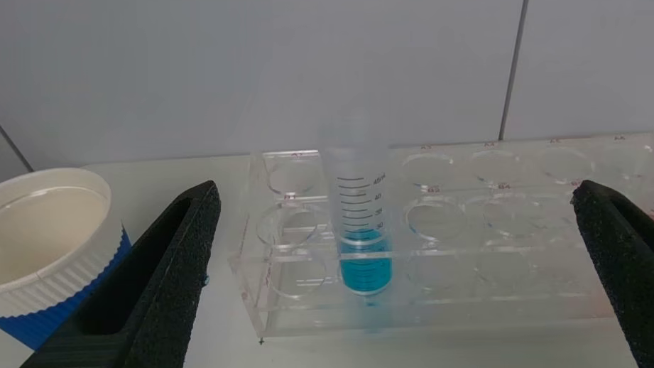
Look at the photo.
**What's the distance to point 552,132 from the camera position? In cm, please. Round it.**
37

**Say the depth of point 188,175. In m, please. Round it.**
0.39

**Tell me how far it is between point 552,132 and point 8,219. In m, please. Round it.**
0.38

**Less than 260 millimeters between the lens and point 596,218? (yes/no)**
yes

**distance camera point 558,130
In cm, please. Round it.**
37

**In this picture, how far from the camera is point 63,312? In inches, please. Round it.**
8

